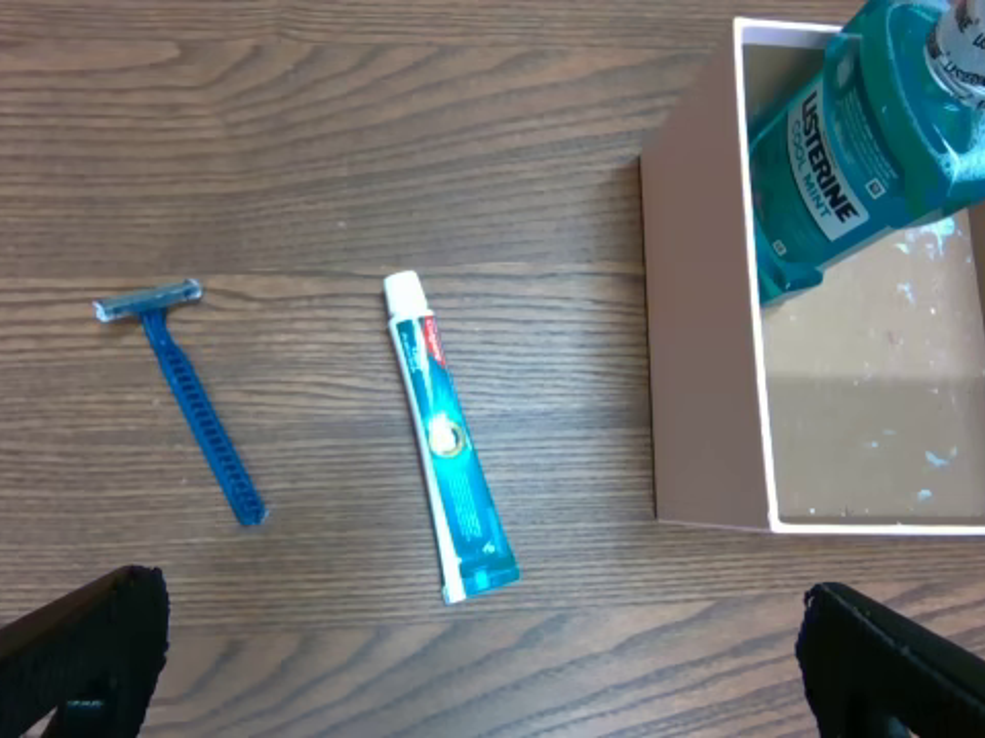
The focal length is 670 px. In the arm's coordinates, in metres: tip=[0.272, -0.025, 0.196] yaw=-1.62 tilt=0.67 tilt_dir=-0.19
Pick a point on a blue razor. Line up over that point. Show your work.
Blue razor: pixel (146, 304)
Going straight down, the gripper lands at: (424, 541)
Error right in the image: about -0.123 m
Error up in the image: about 0.099 m
Image right, in the arm's axes = (cos(yaw), sin(yaw)) = (cos(-1.62), sin(-1.62)) = (-0.049, -0.999)
Image up, in the arm's axes = (-sin(yaw), cos(yaw)) = (0.999, -0.049)
Move = error right * image right + error up * image up = -0.123 * (-0.049, -0.999) + 0.099 * (0.999, -0.049) = (0.105, 0.118) m
Target = tip + move = (0.272, -0.025) + (0.105, 0.118) = (0.377, 0.093) m
Distance to move = sqrt(0.105^2 + 0.118^2) = 0.158 m
Already lined up (within 0.02 m)? 0.158 >= 0.02, so no
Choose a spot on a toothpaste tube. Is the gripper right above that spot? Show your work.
Toothpaste tube: pixel (481, 566)
Going straight down, the gripper lands at: (424, 541)
Error right in the image: about 0.025 m
Error up in the image: about -0.010 m
Image right, in the arm's axes = (cos(yaw), sin(yaw)) = (cos(-1.62), sin(-1.62)) = (-0.049, -0.999)
Image up, in the arm's axes = (-sin(yaw), cos(yaw)) = (0.999, -0.049)
Move = error right * image right + error up * image up = 0.025 * (-0.049, -0.999) + (-0.010) * (0.999, -0.049) = (-0.011, -0.024) m
Target = tip + move = (0.272, -0.025) + (-0.011, -0.024) = (0.261, -0.049) m
Distance to move = sqrt((-0.011)^2 + (-0.024)^2) = 0.026 m
Lined up (within 0.02 m)? 0.026 >= 0.02, so no
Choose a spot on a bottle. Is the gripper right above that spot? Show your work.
Bottle: pixel (881, 144)
Going straight down, the gripper lands at: (424, 541)
Error right in the image: about 0.141 m
Error up in the image: about 0.131 m
Image right, in the arm's axes = (cos(yaw), sin(yaw)) = (cos(-1.62), sin(-1.62)) = (-0.049, -0.999)
Image up, in the arm's axes = (-sin(yaw), cos(yaw)) = (0.999, -0.049)
Move = error right * image right + error up * image up = 0.141 * (-0.049, -0.999) + 0.131 * (0.999, -0.049) = (0.124, -0.147) m
Target = tip + move = (0.272, -0.025) + (0.124, -0.147) = (0.396, -0.172) m
Distance to move = sqrt(0.124^2 + (-0.147)^2) = 0.192 m
Lined up (within 0.02 m)? 0.192 >= 0.02, so no
